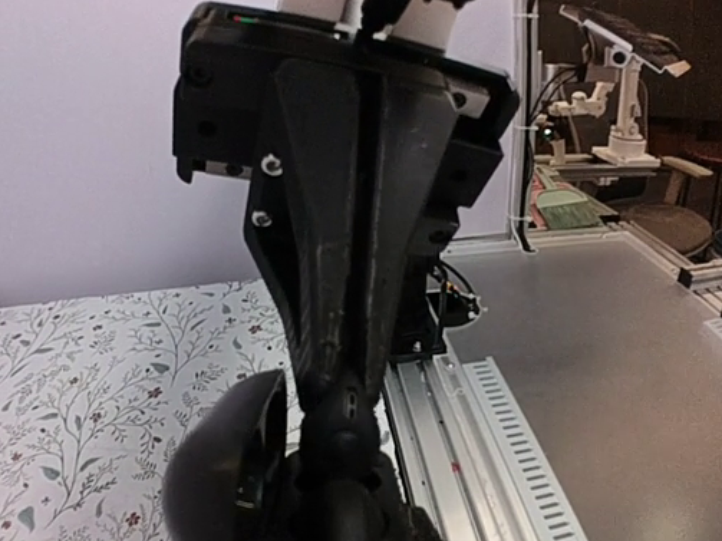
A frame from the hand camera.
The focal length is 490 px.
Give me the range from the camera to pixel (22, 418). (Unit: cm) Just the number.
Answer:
46.7
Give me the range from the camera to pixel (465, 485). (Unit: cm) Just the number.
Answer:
38.9
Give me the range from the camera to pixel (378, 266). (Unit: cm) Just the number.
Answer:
10.0
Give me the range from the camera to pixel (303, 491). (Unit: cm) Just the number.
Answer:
7.9
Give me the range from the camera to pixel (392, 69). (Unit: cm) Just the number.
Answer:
11.9
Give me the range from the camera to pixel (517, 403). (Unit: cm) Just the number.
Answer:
47.5
